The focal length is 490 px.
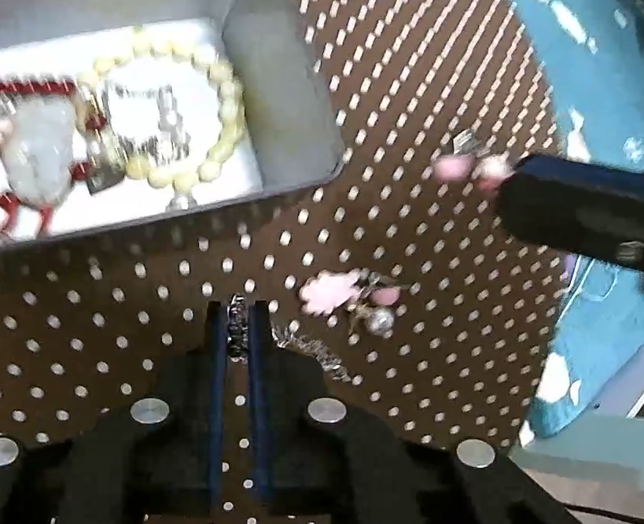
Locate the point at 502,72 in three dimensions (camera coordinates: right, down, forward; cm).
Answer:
(10.7, -10.2, 24.7)

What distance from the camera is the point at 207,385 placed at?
8.9cm

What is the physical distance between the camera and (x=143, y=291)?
0.518ft

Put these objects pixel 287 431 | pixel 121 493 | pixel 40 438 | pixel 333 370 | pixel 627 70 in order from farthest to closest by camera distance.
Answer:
pixel 627 70
pixel 333 370
pixel 40 438
pixel 287 431
pixel 121 493

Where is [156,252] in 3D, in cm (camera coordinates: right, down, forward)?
(-5.7, -0.3, 16.1)

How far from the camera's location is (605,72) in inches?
31.28

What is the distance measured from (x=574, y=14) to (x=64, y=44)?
98.1 centimetres

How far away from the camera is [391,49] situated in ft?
0.709

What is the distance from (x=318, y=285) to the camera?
183 millimetres

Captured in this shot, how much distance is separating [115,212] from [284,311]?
0.231 feet

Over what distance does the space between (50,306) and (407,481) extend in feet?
0.427

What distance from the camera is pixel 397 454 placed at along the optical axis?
7.3cm

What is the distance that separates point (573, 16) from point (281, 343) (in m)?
0.958

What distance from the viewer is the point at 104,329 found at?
151 millimetres

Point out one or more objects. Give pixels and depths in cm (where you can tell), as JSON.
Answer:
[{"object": "cream bead bracelet", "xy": [226, 128]}, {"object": "red bead bracelet", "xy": [31, 94]}, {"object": "silver chain", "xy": [235, 330]}, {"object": "grey open box", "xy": [281, 57]}, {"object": "pearl", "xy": [341, 298], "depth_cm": 18.5}, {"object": "pale jade pendant", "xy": [34, 156], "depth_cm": 13.6}]

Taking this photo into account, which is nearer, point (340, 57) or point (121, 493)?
point (121, 493)

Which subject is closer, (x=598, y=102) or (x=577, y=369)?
(x=577, y=369)

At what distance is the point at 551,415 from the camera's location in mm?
603
